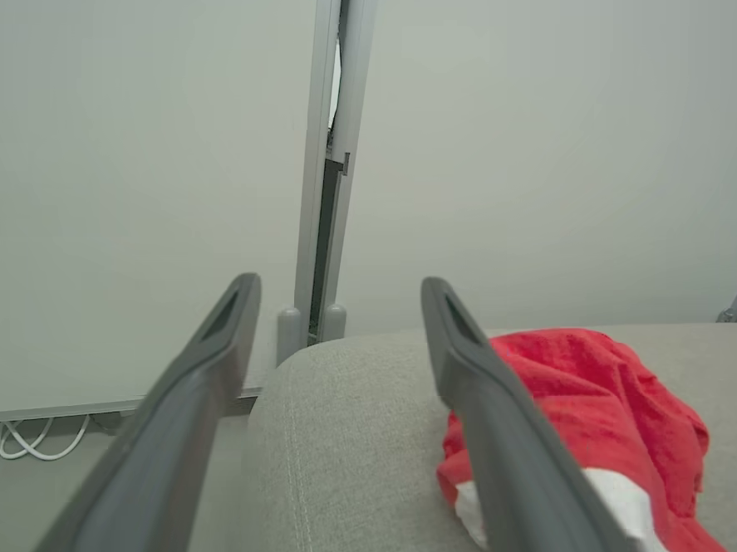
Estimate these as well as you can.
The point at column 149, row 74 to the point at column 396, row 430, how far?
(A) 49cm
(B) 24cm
(A)

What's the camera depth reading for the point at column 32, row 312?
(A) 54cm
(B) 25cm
(A)

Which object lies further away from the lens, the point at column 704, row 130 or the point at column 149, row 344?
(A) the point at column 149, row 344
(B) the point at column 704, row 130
(B)

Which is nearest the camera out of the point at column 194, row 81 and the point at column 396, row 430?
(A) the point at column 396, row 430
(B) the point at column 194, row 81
(A)

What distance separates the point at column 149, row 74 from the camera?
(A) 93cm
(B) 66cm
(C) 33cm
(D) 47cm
(D)

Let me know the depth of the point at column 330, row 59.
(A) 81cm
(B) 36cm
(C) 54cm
(C)

